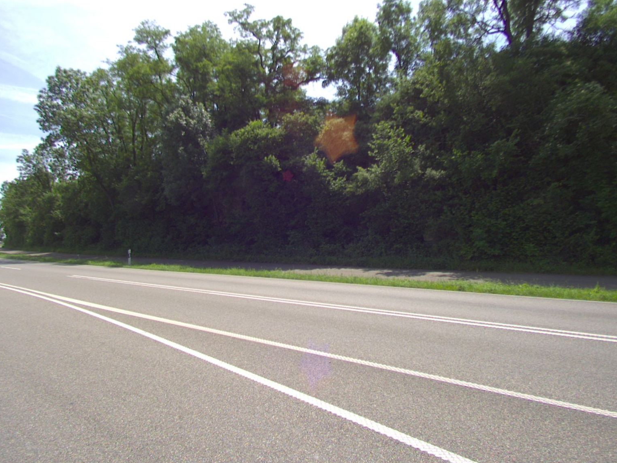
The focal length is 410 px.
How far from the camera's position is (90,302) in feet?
31.3

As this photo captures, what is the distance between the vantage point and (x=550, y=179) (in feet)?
56.1

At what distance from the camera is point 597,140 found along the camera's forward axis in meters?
16.6

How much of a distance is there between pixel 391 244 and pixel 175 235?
19.6 m

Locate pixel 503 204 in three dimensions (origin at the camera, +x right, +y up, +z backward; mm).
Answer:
(8402, 1147, -18277)

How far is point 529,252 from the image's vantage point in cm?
1713

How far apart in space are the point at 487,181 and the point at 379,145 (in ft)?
18.6

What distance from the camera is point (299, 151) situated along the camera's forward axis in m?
26.1

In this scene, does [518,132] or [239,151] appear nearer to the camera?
[518,132]

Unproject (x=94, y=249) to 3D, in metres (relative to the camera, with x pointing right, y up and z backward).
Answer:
(-24.38, -2.00, -44.58)

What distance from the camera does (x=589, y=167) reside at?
1678 cm

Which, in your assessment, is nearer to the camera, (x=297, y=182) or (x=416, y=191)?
(x=416, y=191)

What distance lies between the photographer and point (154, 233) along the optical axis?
35.2 meters

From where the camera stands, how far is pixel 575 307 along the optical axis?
27.3ft

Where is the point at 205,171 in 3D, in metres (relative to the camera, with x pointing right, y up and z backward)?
(-6.65, 3.79, -25.80)

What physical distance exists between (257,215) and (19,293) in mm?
15999

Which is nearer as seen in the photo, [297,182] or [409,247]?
[409,247]

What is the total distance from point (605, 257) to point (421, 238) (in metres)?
7.40

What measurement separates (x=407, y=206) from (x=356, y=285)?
30.3 feet

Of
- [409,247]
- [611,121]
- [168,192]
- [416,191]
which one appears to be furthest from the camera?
[168,192]

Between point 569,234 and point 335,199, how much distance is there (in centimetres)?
1119

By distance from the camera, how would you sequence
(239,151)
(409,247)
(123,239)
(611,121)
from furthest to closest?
(123,239), (239,151), (409,247), (611,121)

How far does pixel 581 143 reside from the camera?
55.3ft
